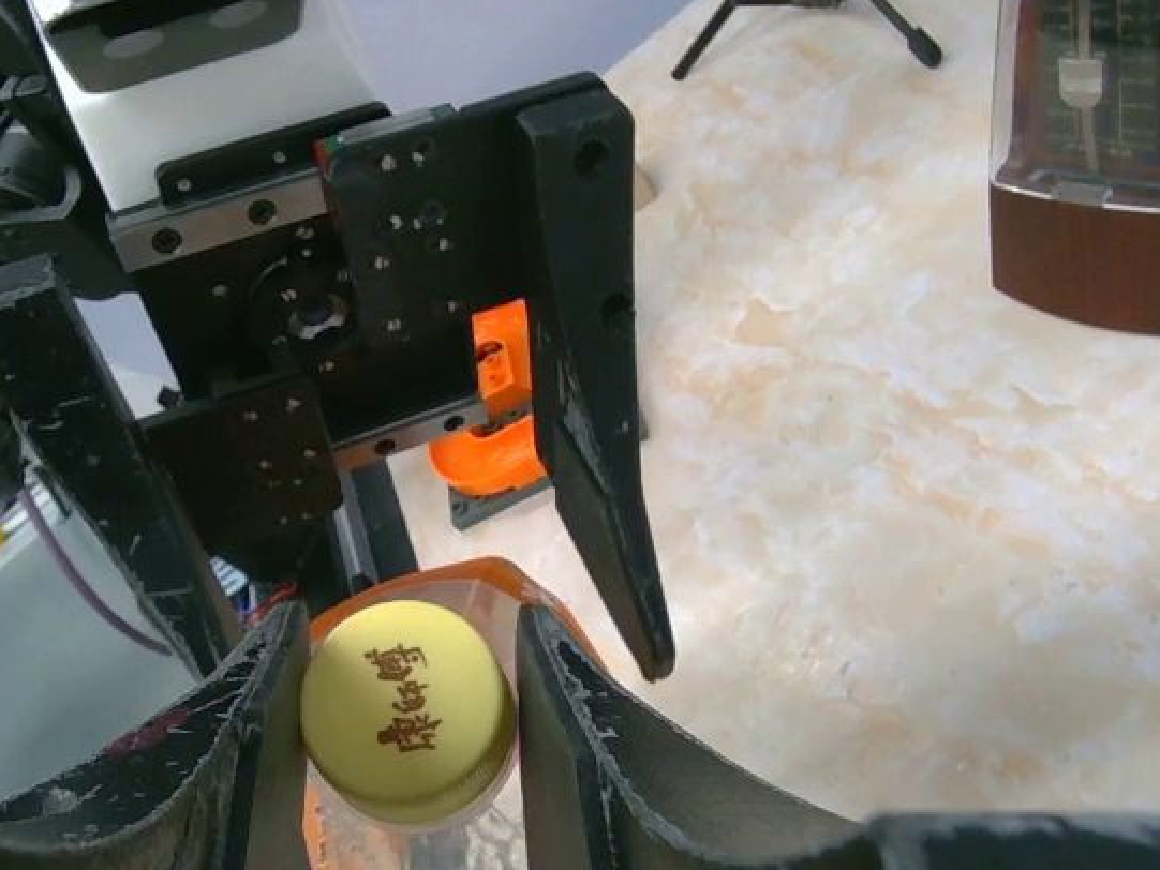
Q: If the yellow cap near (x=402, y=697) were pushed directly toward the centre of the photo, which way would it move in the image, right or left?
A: right
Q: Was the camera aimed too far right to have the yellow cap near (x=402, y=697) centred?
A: yes
